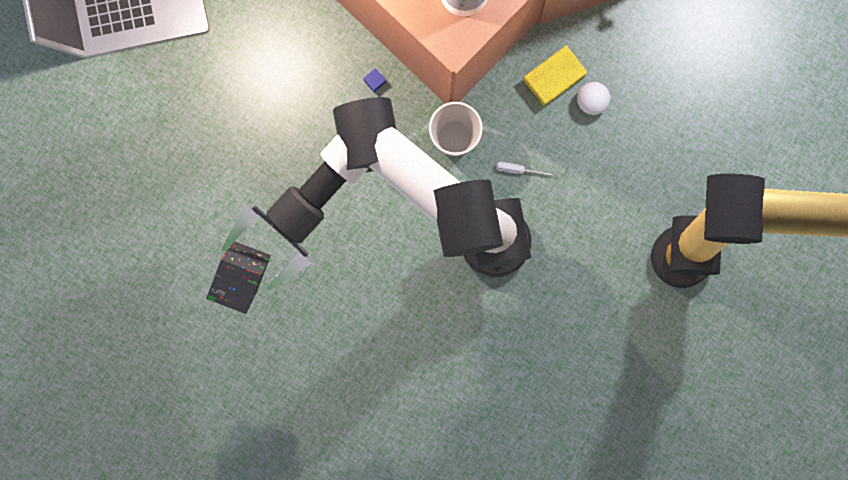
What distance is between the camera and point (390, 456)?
3.475 metres

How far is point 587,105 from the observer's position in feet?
11.464

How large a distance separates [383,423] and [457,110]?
0.548 m

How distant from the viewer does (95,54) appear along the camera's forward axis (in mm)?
3539

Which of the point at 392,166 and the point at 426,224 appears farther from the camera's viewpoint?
the point at 426,224

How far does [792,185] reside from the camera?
3528mm

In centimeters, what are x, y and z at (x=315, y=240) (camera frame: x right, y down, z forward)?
(-18.7, 0.1, 351.5)

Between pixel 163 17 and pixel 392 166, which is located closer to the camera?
pixel 392 166

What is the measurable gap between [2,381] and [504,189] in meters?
0.921

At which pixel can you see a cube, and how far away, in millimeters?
(374,80), 3519 millimeters

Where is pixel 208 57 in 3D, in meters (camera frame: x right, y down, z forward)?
(-0.375, -0.318, 3.551)

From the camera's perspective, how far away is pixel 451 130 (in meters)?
3.533

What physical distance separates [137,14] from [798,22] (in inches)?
45.33

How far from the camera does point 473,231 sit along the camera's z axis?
9.954 ft

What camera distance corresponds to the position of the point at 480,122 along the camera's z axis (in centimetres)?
343.2

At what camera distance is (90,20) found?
3.544 meters

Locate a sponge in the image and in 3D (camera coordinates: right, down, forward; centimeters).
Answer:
(555, 76), at (22.6, -28.1, 351.2)

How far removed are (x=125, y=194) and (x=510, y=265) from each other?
67.6 cm
